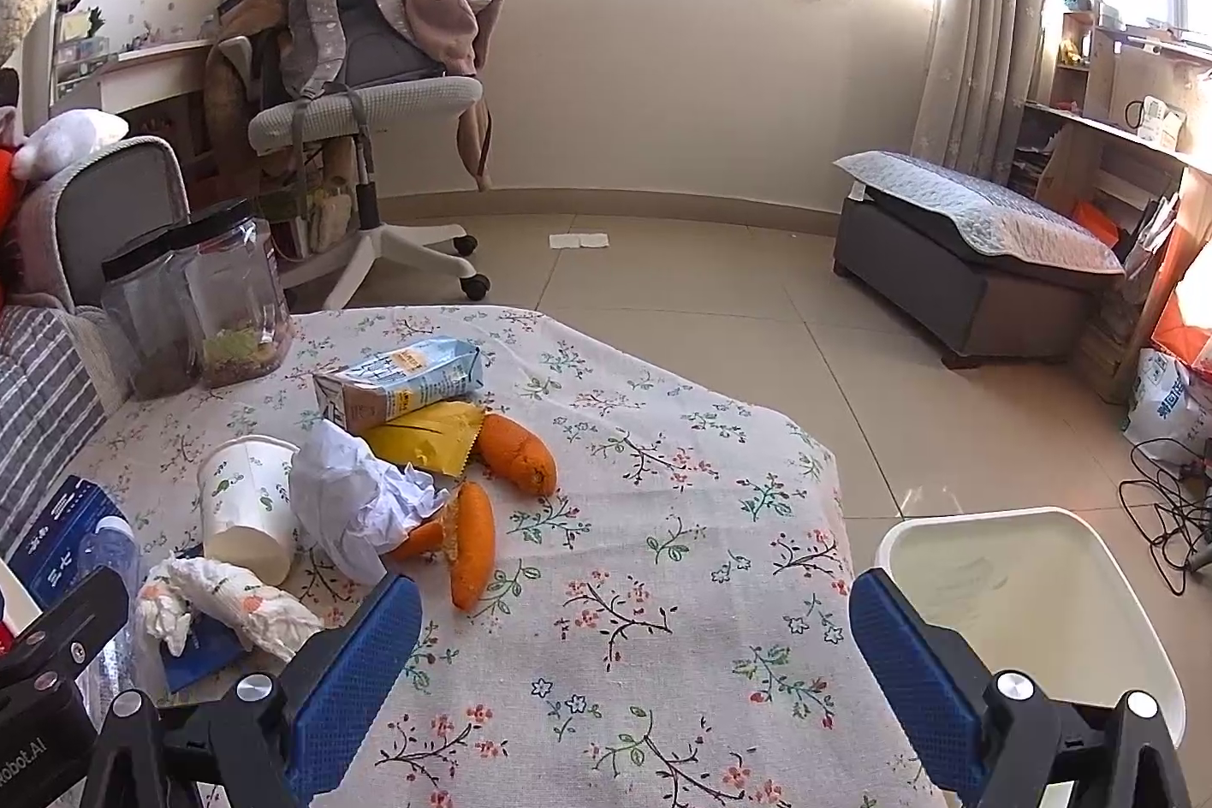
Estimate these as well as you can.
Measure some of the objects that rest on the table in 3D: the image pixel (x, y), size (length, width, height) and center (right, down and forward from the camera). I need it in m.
- orange carrot: [468, 519]; [0.074, 0.027, 0.018]; [-0.071, 0.074, 0.260] m
- orange carrot: [509, 450]; [0.069, 0.030, 0.018]; [-0.057, 0.031, 0.318] m

